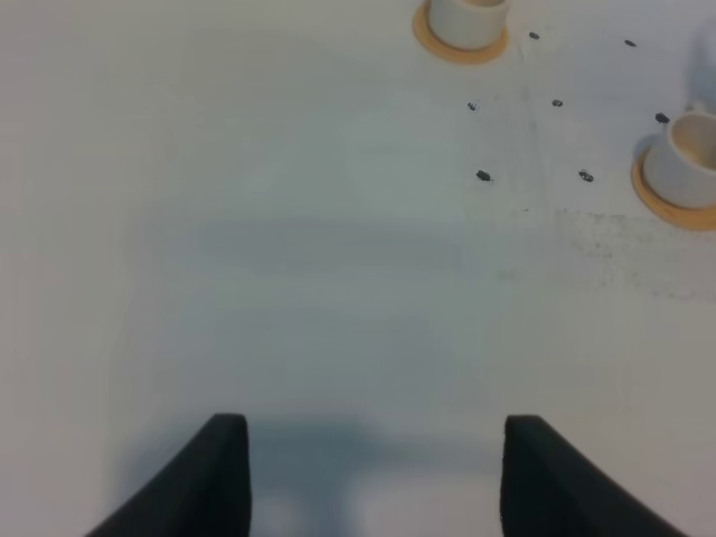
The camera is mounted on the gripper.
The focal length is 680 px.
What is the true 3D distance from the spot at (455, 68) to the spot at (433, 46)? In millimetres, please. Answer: Approximately 24 mm.
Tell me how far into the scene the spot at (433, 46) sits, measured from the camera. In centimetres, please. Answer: Approximately 47.9 cm.
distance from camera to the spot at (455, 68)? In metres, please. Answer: Approximately 0.472 m.
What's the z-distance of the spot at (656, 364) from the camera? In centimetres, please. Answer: Approximately 35.9 cm.
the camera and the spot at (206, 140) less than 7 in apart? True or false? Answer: False.
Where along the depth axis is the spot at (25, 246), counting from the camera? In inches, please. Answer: Approximately 13.7 in.
